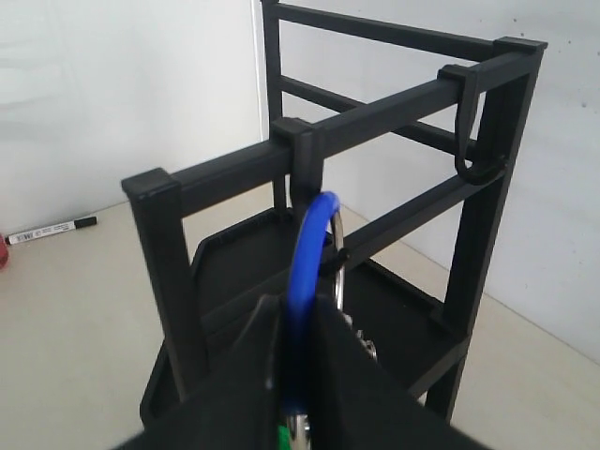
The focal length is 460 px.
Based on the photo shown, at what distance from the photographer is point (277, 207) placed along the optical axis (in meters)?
0.509

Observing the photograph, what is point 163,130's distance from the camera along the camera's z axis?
91.3 centimetres

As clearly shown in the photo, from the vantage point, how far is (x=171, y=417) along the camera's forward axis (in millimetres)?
66

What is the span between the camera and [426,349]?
0.345 meters

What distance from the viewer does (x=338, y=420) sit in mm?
67

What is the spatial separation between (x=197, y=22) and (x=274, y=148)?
798 millimetres

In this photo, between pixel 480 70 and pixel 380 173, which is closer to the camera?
pixel 480 70

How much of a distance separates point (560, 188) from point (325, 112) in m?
0.419

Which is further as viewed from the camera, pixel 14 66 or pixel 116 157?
pixel 116 157

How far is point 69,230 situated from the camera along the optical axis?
83.1cm

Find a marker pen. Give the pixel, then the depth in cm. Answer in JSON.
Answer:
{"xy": [52, 230], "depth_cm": 82.3}

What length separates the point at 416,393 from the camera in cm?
32.6

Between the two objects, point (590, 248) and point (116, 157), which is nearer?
point (590, 248)

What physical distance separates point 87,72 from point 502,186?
0.726m

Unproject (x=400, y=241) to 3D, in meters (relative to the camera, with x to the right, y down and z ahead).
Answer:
(0.174, 0.061, 0.788)

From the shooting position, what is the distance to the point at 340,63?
746 mm

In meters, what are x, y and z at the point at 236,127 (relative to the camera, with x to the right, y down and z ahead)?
(-0.135, -0.171, 1.011)

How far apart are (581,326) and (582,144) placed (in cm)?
22.5
